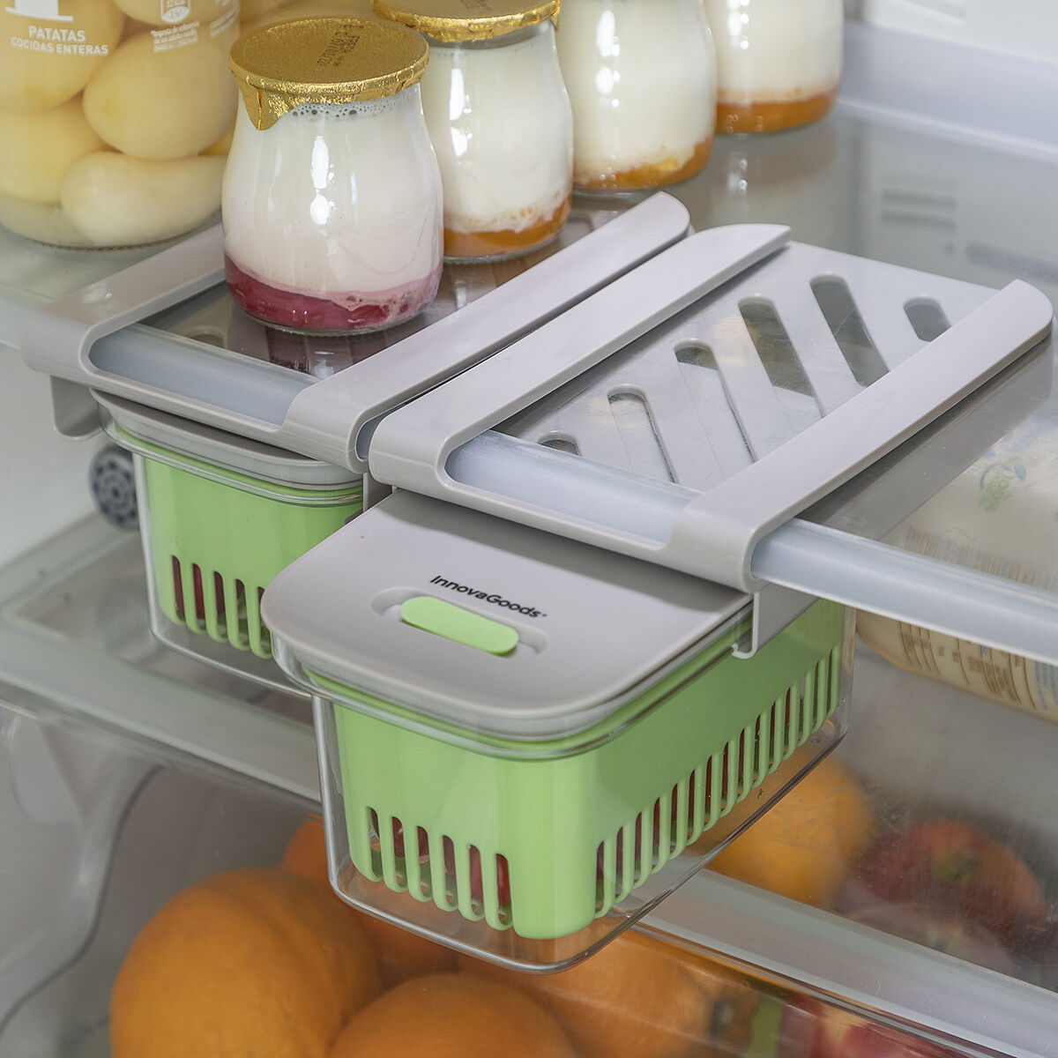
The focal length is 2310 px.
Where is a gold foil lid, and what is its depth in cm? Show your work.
Position in the image: (324, 63)
Endpoints: (234, 74), (428, 51)
Span in pixels = √((428 - 234)² + (74 - 51)²) = 195 px
Physical span ≈ 6.3 cm
Distance from the camera = focal length · physical span / span in pixels = 2310 · 6.3 / 195 = 74.6 cm
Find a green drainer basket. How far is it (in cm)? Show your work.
Position in the image: (578, 784)
Endpoints: (350, 856), (837, 704)
Span in pixels = √((837 - 350)² + (856 - 704)²) = 510 px
Physical span ≈ 15.2 cm
Distance from the camera = focal length · physical span / span in pixels = 2310 · 15.2 / 510 = 68.8 cm
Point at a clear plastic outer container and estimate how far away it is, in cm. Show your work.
Position in the image: (538, 724)
Endpoints: (284, 668), (813, 762)
Span in pixels = √((813 - 284)² + (762 - 668)²) = 537 px
Physical span ≈ 15.7 cm
Distance from the camera = focal length · physical span / span in pixels = 2310 · 15.7 / 537 = 67.5 cm
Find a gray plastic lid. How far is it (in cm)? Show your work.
Position in the image: (502, 588)
Endpoints: (265, 601), (731, 630)
Span in pixels = √((731 - 265)² + (630 - 601)²) = 467 px
Physical span ≈ 13.3 cm
Distance from the camera = focal length · physical span / span in pixels = 2310 · 13.3 / 467 = 65.8 cm
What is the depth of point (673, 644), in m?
0.645
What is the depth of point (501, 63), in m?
0.807
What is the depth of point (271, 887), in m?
0.878
